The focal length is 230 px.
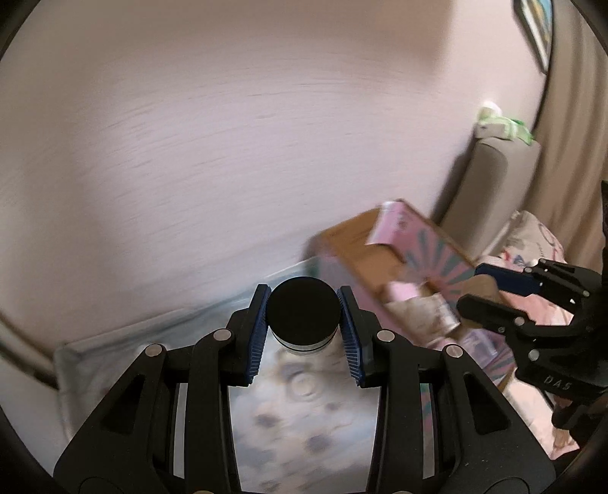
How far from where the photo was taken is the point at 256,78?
0.518ft

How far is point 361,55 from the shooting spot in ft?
0.615

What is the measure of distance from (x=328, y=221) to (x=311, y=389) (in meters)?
0.228

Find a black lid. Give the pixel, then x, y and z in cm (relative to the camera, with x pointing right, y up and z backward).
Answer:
(302, 314), at (-0.1, -3.2, -10.5)

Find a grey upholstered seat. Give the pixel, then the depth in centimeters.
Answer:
(486, 179), 37.7 centimeters

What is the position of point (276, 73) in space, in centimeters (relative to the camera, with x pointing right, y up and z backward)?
(-2.4, 15.2, -16.5)

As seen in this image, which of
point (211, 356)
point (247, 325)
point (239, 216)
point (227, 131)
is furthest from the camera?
point (239, 216)

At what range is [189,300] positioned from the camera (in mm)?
275

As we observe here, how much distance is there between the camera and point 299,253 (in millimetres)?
333

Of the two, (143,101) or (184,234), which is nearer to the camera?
(143,101)

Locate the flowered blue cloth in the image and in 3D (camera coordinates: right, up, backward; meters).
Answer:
[300,410], at (-0.004, -0.200, -0.229)

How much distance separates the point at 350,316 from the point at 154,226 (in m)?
0.190

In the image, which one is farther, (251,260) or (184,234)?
(251,260)

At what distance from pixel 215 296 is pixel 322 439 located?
0.231m

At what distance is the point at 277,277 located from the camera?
34.1cm

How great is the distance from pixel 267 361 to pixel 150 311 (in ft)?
0.561

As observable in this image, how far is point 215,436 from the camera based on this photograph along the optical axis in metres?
0.040

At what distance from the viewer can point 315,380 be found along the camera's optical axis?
0.260 m

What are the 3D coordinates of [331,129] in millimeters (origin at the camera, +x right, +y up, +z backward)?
(31, 130, -240)

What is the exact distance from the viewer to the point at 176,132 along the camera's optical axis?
0.144 m
